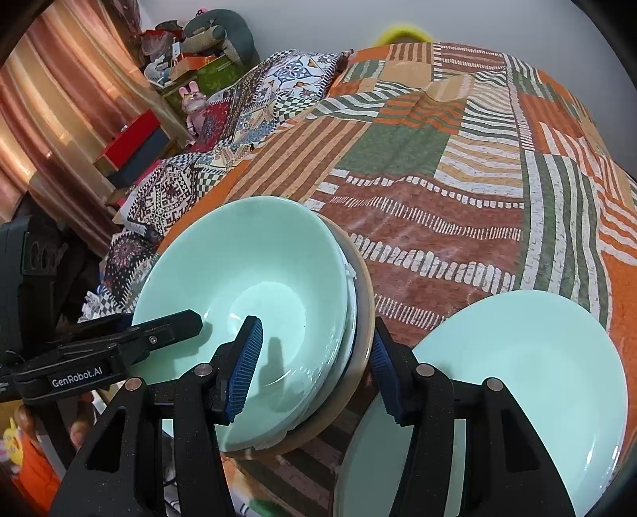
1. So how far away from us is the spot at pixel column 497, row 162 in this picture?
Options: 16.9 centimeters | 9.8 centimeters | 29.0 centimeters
16.9 centimeters
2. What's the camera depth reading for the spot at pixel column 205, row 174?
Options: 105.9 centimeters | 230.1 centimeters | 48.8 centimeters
48.8 centimeters
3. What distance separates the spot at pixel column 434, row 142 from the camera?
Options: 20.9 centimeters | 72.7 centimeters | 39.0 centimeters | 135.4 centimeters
20.9 centimeters
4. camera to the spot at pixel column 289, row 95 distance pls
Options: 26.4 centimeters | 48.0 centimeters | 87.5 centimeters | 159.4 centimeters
48.0 centimeters
